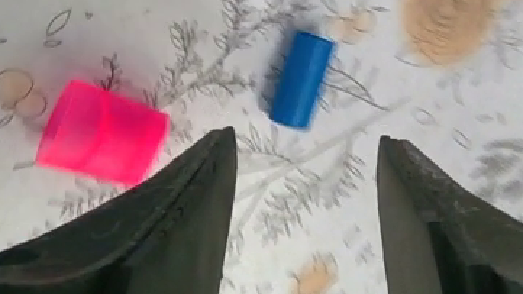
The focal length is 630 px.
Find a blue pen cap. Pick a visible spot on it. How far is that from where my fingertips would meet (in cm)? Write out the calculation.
Where the fingertips would meet: pixel (302, 153), depth ≈ 14.9 cm
Blue pen cap: pixel (293, 105), depth ≈ 20.8 cm
Forward = object depth - fingertip depth = 20.8 - 14.9 = 5.9 cm
Right of the fingertips ≈ -0.4 cm
Down from the fingertips ≈ -0.9 cm
Total distance = √(forward² + right² + down²) = √(5.9² + (-0.4)² + (-0.9)²) = 6.0 cm
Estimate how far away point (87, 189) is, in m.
0.194
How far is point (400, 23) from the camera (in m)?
0.230
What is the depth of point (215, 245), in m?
0.122
